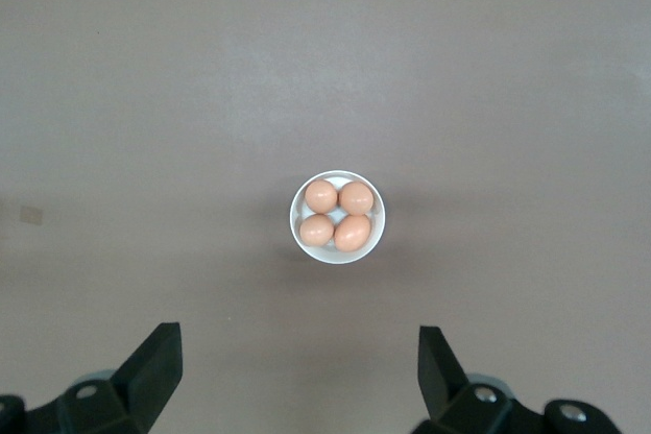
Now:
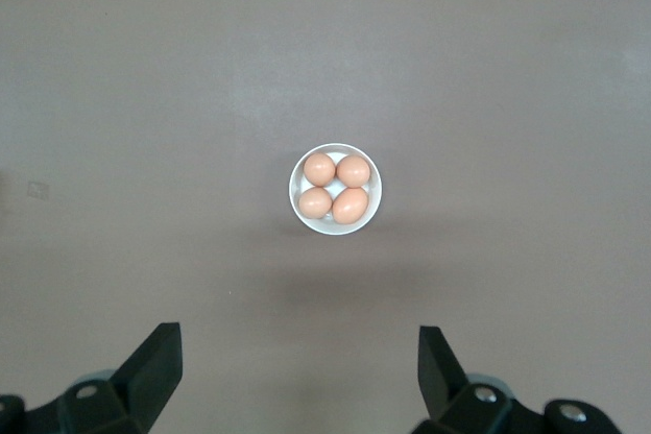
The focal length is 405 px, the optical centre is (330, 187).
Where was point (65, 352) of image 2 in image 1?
[62, 377]
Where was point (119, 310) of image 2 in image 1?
[117, 336]
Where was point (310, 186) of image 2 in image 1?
[311, 213]
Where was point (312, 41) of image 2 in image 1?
[313, 61]
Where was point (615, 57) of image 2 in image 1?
[627, 78]
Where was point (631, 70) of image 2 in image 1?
[644, 91]
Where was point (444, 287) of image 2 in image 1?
[448, 312]
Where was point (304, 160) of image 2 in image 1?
[305, 187]
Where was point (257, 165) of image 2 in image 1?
[256, 189]
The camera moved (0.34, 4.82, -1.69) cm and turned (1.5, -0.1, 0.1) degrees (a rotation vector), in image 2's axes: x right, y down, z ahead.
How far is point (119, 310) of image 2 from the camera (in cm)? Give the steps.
In image 1: (117, 336)
Lens distortion: small
Without the rotation = (117, 336) rotated by (-1.5, 0.1, -0.1) degrees = (116, 348)
Parallax in y = 348 − 310 = 38 px
Pixels from centre = 348 − 187 = 161 px
Depth = (focal length × move down − pixels from centre × move ahead) / parallax = (405 × 4.82 − 161 × (-1.69)) / 38 = (1952.1 − (-272.09)) / 38 = 2224.19 / 38 = 58.5 cm
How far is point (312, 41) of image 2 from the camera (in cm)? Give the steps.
In image 1: (313, 61)
Lens distortion: small
Without the rotation = (313, 61) rotated by (-1.5, 0.1, -0.1) degrees = (314, 73)
Parallax in y = 73 − 41 = 32 px
Pixels from centre = 73 − 187 = -114 px
Depth = (focal length × move down − pixels from centre × move ahead) / parallax = (405 × 4.82 − (-114) × (-1.69)) / 32 = (1952.1 − 192.66) / 32 = 1759.44 / 32 = 55.0 cm
